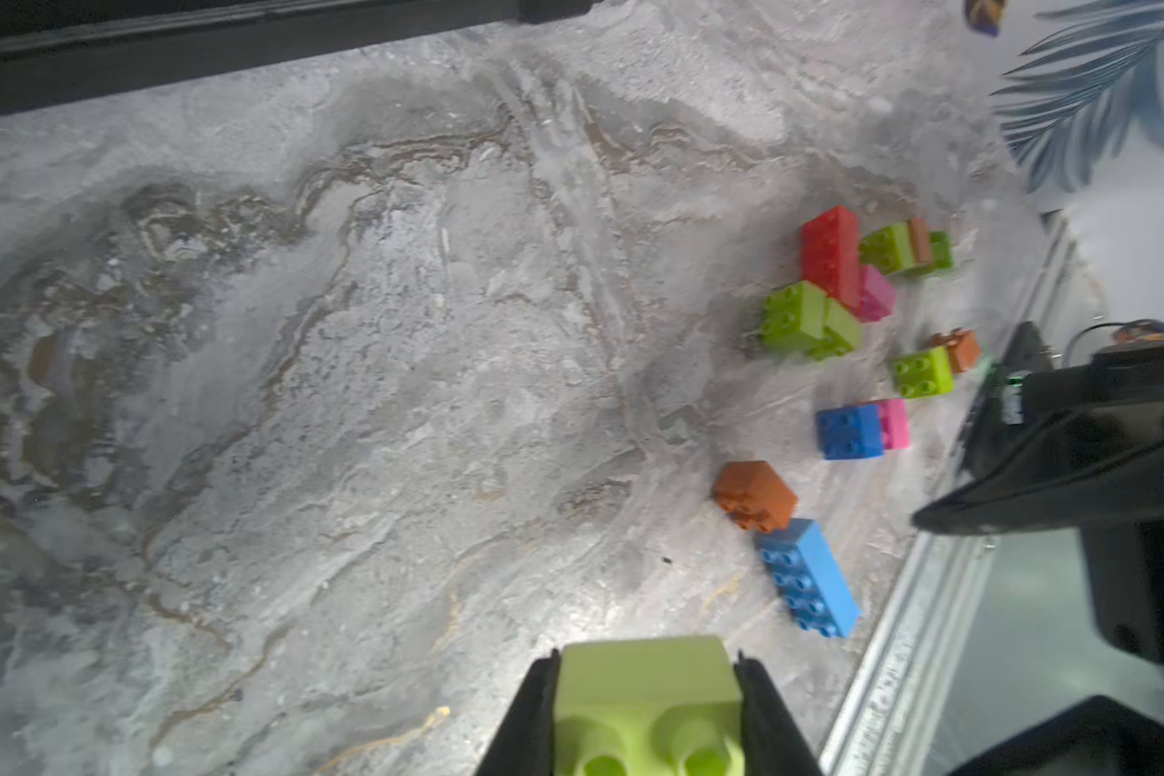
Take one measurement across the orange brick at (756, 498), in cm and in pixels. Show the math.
Physical span ≈ 4.4 cm
Edge pixels: (724, 465), (784, 527)
Span in pixels = √((784 − 724)² + (527 − 465)²) = 86 px
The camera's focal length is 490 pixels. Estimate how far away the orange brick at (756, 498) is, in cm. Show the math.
Depth = focal length × physical span ÷ span in pixels = 490 × 4.4 ÷ 86 = 25.1 cm
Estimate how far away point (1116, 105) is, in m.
0.497
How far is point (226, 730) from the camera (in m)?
0.160
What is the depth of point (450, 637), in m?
0.197
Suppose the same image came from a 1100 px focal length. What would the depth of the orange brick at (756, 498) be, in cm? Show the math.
Depth = focal length × physical span ÷ span in pixels = 1100 × 4.4 ÷ 86 = 56.3 cm
